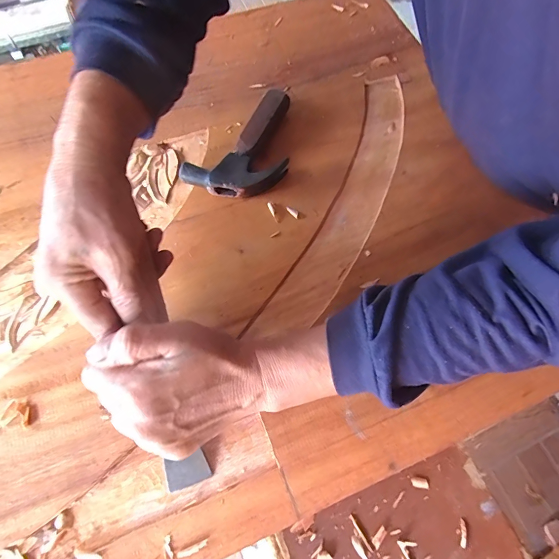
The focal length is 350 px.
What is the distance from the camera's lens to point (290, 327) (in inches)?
13.51

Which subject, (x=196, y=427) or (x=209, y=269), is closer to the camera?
(x=196, y=427)

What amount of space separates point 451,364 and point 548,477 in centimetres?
125.0

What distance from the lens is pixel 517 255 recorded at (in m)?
0.276

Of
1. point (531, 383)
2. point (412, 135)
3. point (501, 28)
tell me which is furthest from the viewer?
point (412, 135)

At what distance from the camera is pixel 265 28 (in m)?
0.483

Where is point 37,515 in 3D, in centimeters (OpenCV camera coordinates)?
(-19.0, 18.6, 27.7)

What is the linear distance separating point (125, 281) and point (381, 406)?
0.783 feet

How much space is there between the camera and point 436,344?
267 millimetres

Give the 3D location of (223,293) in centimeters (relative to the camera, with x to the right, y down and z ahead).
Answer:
(-5.5, 1.3, 34.8)

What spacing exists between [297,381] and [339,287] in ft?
0.382

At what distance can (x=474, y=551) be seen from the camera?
30.3 centimetres

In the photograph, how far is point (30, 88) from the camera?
17.09 inches

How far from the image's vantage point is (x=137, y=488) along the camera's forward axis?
11.45 inches

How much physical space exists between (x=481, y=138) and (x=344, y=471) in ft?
1.126

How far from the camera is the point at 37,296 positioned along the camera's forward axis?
0.341 metres

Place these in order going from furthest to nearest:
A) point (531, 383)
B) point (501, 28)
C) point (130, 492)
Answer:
point (531, 383)
point (130, 492)
point (501, 28)

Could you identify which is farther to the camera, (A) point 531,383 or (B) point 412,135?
(B) point 412,135

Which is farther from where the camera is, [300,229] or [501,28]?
[300,229]

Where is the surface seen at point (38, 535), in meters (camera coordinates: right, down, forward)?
(-0.188, 0.200, 0.275)

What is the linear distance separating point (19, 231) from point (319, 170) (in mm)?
326

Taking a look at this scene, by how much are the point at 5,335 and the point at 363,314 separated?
1.070ft

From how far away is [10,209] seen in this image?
37.0cm
